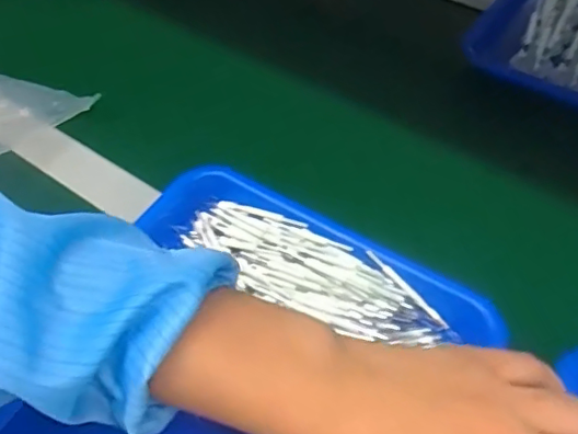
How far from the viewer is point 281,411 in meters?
0.289

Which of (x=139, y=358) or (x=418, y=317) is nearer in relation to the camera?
(x=139, y=358)

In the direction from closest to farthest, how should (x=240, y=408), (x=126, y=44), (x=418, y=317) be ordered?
(x=240, y=408)
(x=418, y=317)
(x=126, y=44)

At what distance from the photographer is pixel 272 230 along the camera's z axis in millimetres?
435

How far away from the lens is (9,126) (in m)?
0.502

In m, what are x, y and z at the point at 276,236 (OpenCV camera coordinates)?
(-0.009, 0.012, 0.432)

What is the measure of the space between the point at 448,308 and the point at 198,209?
7.27 inches

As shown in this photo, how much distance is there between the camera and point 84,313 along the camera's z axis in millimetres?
271

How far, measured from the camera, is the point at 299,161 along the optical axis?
808mm

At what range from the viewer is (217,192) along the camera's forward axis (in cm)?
46.1

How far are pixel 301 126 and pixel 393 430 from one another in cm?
52.7

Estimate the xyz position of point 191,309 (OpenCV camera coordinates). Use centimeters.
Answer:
(-4.3, 4.0, 27.5)

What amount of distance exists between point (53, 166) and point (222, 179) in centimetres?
14.7

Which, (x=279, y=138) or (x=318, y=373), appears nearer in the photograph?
(x=318, y=373)

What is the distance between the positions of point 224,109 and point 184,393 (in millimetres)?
575

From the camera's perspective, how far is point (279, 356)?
0.957 feet

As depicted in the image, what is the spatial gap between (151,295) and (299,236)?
17.8 cm

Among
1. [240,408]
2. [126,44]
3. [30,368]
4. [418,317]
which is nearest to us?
[30,368]

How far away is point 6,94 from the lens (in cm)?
51.6

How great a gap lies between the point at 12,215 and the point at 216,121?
0.557 meters

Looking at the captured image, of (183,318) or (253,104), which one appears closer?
(183,318)

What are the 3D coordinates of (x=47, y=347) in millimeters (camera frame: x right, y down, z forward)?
(-101, 54, 260)

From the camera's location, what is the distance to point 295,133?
79.0cm
